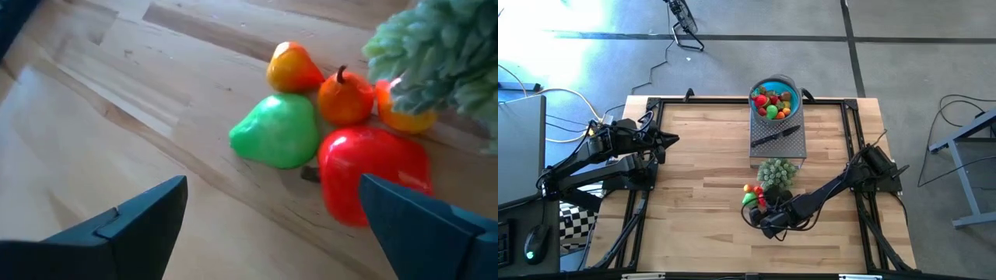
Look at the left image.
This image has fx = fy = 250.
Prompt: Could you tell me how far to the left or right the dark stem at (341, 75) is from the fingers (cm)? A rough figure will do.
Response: right 4 cm

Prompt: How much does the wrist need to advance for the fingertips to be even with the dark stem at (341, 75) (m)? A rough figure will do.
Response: 0.04 m

